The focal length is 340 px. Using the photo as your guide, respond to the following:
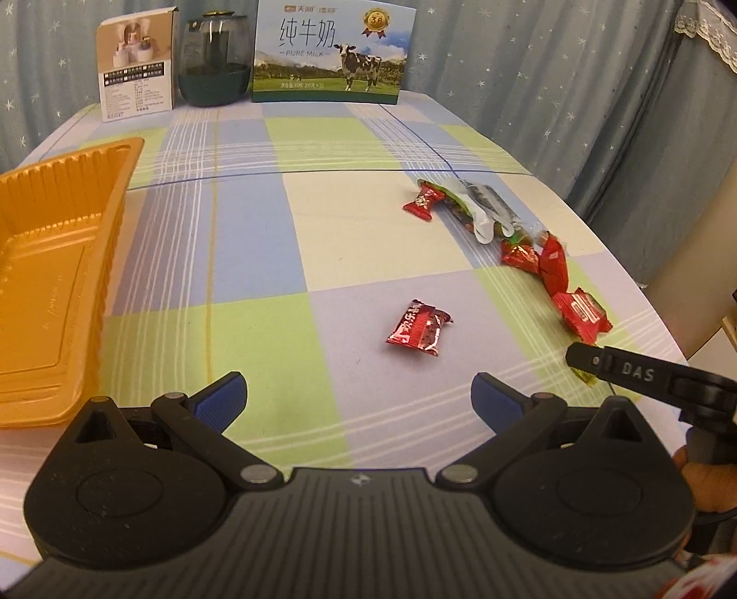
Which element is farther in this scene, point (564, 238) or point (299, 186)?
point (564, 238)

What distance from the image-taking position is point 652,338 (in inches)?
10.74

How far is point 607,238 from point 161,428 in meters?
1.466

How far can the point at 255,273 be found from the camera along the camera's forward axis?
0.820 ft

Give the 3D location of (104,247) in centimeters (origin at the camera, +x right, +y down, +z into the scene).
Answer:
(-14.6, -2.5, 15.6)

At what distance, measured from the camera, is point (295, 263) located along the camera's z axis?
0.867ft

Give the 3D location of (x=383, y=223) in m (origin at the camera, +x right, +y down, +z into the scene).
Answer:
(0.022, -0.064, 0.319)

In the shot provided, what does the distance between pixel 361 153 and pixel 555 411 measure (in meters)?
0.396

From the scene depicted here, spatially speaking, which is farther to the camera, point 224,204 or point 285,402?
point 224,204

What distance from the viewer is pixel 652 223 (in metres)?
0.904

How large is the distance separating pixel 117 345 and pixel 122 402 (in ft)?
0.143

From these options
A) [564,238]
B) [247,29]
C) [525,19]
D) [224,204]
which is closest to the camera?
[224,204]

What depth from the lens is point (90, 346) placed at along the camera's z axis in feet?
0.390

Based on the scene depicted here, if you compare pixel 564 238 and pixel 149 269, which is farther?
pixel 564 238

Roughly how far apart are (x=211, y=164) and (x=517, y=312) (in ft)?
1.153

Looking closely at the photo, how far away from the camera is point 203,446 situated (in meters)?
0.067

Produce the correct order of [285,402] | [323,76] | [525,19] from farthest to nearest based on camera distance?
[525,19] > [323,76] > [285,402]

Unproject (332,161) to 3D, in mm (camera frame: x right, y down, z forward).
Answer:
(-33, -153, 386)

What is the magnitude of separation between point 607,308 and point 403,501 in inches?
13.70

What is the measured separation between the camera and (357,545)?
0.043m

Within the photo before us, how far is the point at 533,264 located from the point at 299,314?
21.5 cm

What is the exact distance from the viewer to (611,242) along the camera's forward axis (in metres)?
1.074

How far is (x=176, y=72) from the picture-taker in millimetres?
436
